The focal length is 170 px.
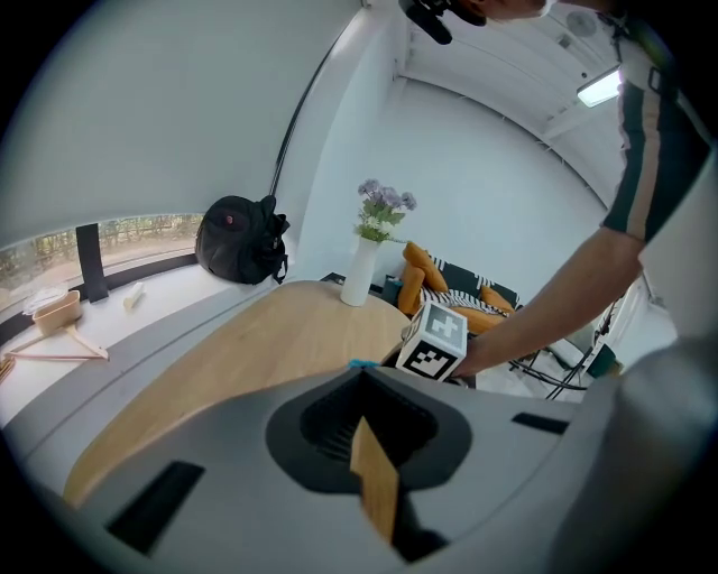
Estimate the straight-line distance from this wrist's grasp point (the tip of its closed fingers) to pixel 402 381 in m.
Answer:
0.028

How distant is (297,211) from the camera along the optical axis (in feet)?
3.136

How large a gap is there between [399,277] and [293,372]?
1.885 metres

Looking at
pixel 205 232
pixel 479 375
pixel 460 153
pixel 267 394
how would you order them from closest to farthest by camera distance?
pixel 267 394 → pixel 205 232 → pixel 479 375 → pixel 460 153

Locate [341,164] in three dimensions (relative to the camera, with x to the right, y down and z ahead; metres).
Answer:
(-0.135, -0.948, 1.133)

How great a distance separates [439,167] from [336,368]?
7.173 ft

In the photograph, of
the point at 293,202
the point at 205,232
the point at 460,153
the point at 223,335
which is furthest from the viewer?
the point at 460,153

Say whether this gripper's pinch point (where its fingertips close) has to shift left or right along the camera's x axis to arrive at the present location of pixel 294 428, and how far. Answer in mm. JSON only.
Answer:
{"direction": "left", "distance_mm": 31}

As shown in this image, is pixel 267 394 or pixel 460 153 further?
pixel 460 153

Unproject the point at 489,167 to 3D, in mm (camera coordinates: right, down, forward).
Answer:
(1529, -1409, 1449)

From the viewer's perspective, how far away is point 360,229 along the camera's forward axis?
1.763 feet

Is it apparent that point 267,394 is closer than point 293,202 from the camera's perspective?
Yes

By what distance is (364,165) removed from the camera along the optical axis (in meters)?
1.671

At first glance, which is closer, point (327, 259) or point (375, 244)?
point (375, 244)

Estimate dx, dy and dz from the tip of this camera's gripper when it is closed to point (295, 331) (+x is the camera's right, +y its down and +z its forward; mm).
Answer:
(-164, 55, 285)

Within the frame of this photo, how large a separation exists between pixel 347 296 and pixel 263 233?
1.371 ft

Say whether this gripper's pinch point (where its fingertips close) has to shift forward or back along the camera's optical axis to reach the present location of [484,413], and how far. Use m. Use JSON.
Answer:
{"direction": "back", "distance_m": 0.059}

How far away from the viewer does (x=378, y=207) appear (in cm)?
49.2

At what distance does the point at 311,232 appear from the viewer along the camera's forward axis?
3.691ft

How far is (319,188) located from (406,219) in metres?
1.180

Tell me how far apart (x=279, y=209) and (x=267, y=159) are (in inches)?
12.15

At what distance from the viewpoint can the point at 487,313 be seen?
4.699 ft

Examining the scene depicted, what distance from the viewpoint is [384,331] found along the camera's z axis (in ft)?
1.688

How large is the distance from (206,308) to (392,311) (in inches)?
27.51

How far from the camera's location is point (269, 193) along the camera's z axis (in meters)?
0.911

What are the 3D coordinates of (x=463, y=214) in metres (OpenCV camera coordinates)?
(1.208, -0.842, 1.693)

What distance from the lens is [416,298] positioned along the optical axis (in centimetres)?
140.3
